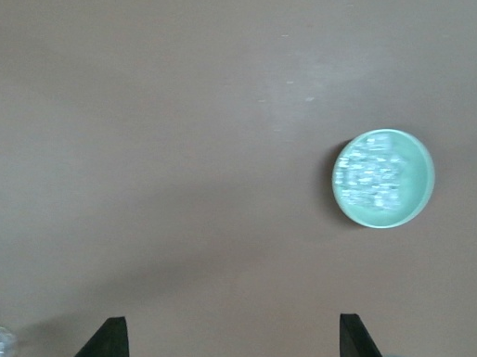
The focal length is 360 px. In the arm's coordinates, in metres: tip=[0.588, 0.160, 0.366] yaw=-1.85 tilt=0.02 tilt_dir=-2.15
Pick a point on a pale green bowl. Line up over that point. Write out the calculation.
Pale green bowl: pixel (418, 175)
Where the gripper would land: (243, 200)
Offset right in the image: about 0.247 m
Offset up in the image: about 0.036 m
Image right, in the arm's axes = (cos(yaw), sin(yaw)) = (cos(-1.85), sin(-1.85)) = (-0.276, -0.961)
Image up, in the arm's axes = (-sin(yaw), cos(yaw)) = (0.961, -0.276)
Move = offset right * image right + offset up * image up = 0.247 * (-0.276, -0.961) + 0.036 * (0.961, -0.276) = (-0.034, -0.247) m
New position = tip + move = (0.588, 0.160) + (-0.034, -0.247) = (0.554, -0.087) m
Length of the move = sqrt((-0.034)^2 + (-0.247)^2) = 0.249 m
Already lined up (within 0.02 m)? 0.249 >= 0.02, so no
